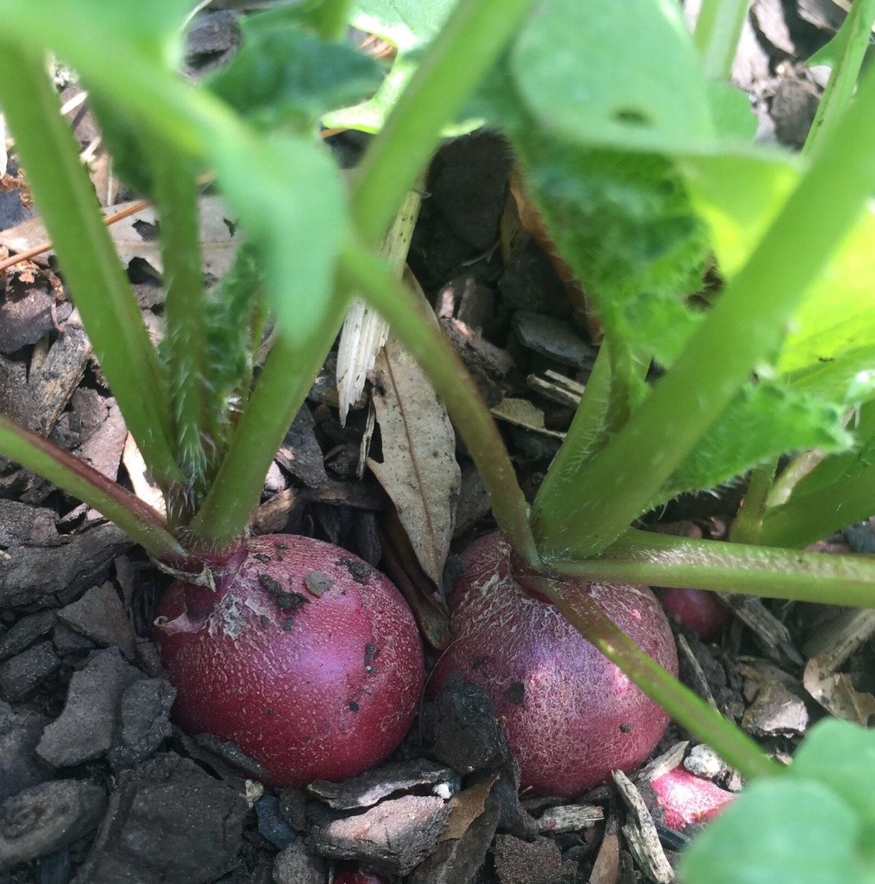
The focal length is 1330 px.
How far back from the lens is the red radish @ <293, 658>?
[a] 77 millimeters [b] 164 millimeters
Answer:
b
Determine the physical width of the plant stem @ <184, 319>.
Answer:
4 millimeters
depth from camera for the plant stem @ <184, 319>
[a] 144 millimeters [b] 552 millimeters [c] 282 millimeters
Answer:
a
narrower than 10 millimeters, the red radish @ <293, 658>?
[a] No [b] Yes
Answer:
a
